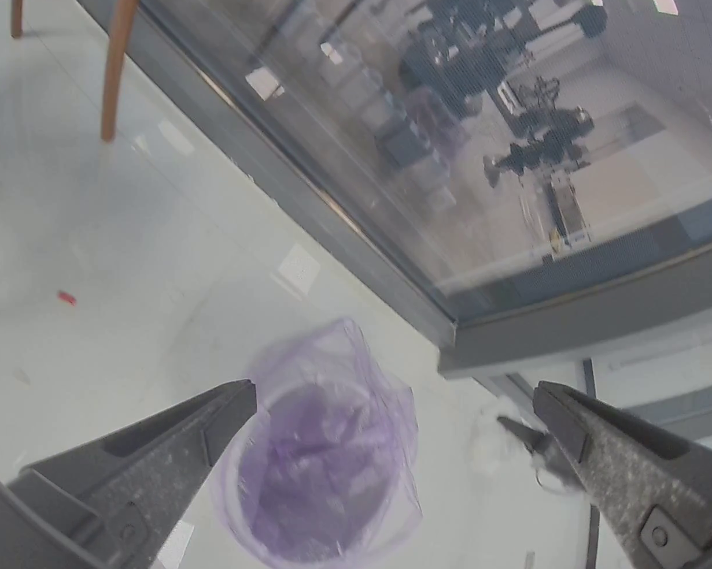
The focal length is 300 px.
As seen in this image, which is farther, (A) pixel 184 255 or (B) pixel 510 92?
(A) pixel 184 255

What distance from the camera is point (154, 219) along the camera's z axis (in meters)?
0.480

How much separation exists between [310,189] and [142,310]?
436mm

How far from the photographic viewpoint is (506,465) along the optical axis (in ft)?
3.406

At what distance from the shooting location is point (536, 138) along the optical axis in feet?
1.430

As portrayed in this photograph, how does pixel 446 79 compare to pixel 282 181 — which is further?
pixel 282 181

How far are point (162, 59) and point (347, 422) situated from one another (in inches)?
30.30

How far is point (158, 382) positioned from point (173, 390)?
2.7 cm

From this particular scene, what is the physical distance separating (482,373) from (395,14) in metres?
0.872

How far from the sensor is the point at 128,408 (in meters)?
0.389

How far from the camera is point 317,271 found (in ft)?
2.313

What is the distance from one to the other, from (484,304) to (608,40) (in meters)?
0.710

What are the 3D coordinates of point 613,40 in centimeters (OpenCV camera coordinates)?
(38.8, -36.0, 26.0)

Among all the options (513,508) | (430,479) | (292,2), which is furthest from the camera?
(513,508)

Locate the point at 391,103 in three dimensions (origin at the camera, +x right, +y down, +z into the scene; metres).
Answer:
(0.062, -0.332, 0.487)

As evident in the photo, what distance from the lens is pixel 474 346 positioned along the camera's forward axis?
0.831 meters

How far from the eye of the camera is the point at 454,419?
0.895 metres

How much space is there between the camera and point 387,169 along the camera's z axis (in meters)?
0.608

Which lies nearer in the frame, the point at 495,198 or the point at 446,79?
the point at 446,79

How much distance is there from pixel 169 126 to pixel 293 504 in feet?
2.288

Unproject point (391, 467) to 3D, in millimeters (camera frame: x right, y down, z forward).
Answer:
(40, 232, 353)

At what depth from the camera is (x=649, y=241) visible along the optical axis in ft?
1.564

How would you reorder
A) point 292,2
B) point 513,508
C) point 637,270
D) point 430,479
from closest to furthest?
point 292,2
point 637,270
point 430,479
point 513,508
